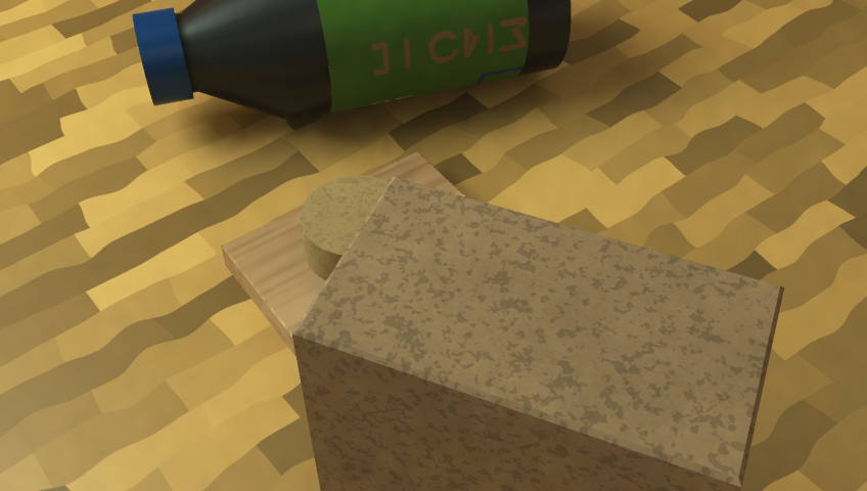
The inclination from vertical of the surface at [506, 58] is 12 deg.
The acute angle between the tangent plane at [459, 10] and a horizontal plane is 60 deg.
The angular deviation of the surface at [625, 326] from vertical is 90 deg.
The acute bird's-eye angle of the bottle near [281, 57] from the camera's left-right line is 17 deg.
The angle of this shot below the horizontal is 47 deg.
